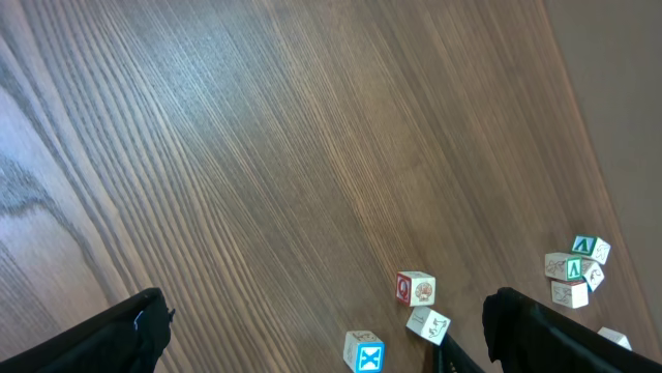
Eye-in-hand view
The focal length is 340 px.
<question>Can you tell how far the spot at pixel (521, 92) is from the camera? [inches] Number only.</question>
<answer>17.6</answer>
<question>Q: distance between the spot at pixel (559, 163) and the spot at pixel (119, 103)? [inches] Number only.</question>
<answer>21.2</answer>
<question>Who's farther from the camera here, the spot at pixel (449, 221) or the spot at pixel (559, 163)?</question>
<answer>spot at pixel (559, 163)</answer>
<question>The spot at pixel (154, 213) — depth? [inches] Number only.</question>
<answer>11.5</answer>
<question>Let me know the depth of the spot at pixel (157, 275). [inches] Number only.</question>
<answer>11.6</answer>
<question>From this vantage point, how far off is the spot at pixel (119, 103)? [inches] Number only.</question>
<answer>11.2</answer>
<question>Tell me the distance from the viewpoint to the spot at pixel (176, 268). [inches] Number only.</question>
<answer>11.8</answer>
